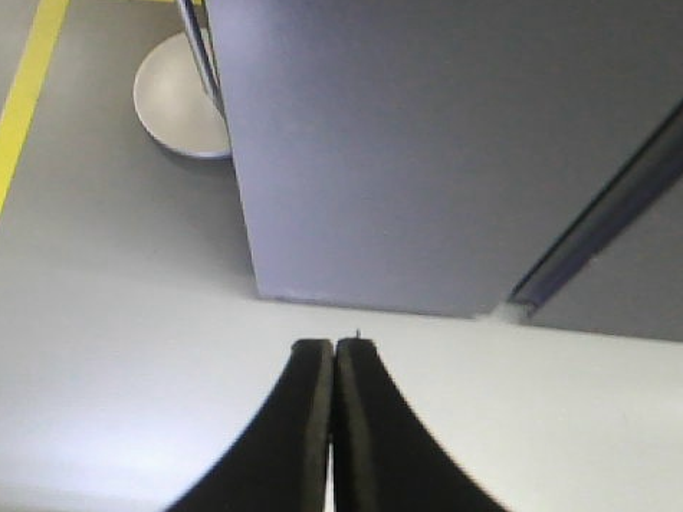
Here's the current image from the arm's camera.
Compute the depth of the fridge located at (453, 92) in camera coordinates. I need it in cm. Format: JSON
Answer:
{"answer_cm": 56.9}
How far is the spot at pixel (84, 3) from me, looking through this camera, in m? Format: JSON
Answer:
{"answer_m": 1.341}
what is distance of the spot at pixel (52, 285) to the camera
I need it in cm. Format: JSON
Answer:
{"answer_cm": 115.1}
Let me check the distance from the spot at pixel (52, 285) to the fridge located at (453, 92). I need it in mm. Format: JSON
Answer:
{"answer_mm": 825}
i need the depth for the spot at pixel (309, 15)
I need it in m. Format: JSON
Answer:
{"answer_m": 0.498}
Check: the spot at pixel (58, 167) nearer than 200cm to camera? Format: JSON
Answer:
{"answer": true}
